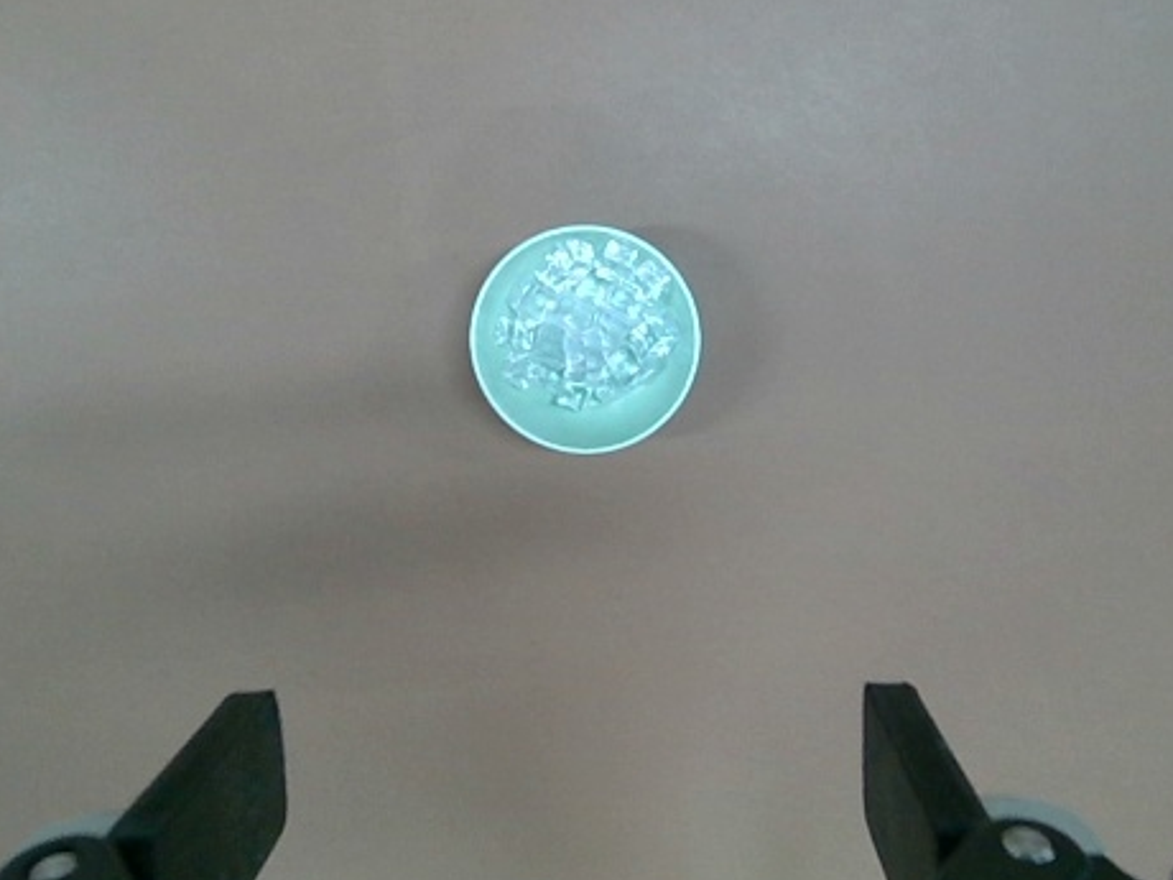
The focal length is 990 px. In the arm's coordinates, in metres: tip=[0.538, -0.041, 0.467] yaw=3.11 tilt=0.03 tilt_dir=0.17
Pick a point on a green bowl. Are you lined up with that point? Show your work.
Green bowl: pixel (600, 429)
Going straight down, the gripper lands at: (633, 356)
Error right in the image ≈ -0.021 m
Error up in the image ≈ -0.045 m
Image right, in the arm's axes = (cos(yaw), sin(yaw)) = (cos(3.11), sin(3.11)) = (-1.000, 0.032)
Image up, in the arm's axes = (-sin(yaw), cos(yaw)) = (-0.032, -1.000)
Move = error right · image right + error up · image up = -0.021 · (-1.000, 0.032) + (-0.045) · (-0.032, -1.000) = (0.022, 0.044) m
New position = tip + move = (0.538, -0.041) + (0.022, 0.044) = (0.560, 0.003) m
Distance to move = √(0.022² + 0.044²) = 0.049 m
Lined up (within 0.02 m)? 0.049 ≥ 0.02, so no
